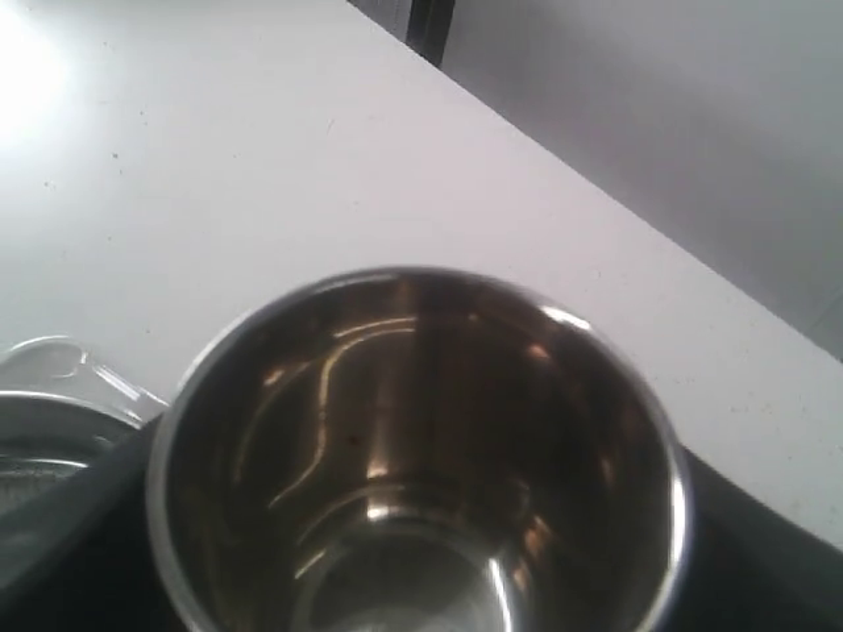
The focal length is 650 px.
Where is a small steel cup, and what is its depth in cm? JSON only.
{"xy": [397, 382], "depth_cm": 12.3}
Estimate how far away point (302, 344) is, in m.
0.110
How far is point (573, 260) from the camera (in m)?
0.447
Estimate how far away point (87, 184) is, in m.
0.414
